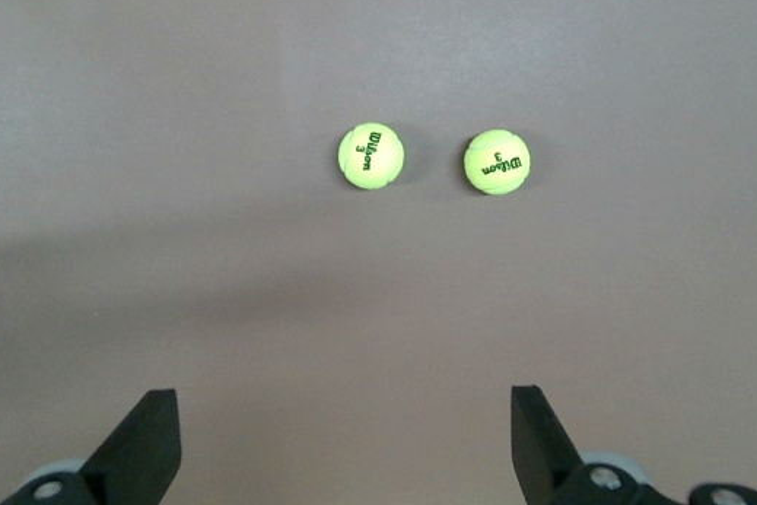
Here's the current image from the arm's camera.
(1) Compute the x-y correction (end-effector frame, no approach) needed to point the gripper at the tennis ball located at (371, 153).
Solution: Right 0.1 in, up 2.0 in
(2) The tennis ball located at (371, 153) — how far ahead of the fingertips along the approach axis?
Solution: ~16.2 in
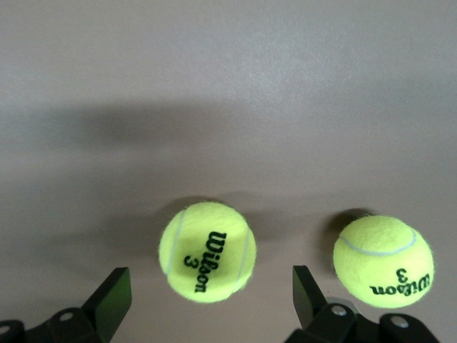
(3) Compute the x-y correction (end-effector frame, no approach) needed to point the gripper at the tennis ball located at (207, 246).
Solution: Left 0.1 in, up 0.6 in
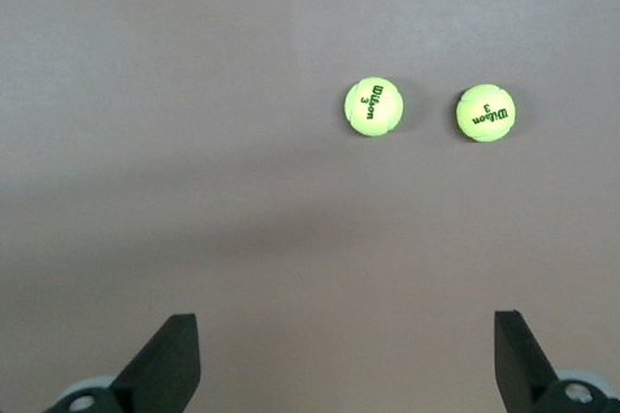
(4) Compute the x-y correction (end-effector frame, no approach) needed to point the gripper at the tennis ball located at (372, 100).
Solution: Right 0.2 in, up 2.2 in
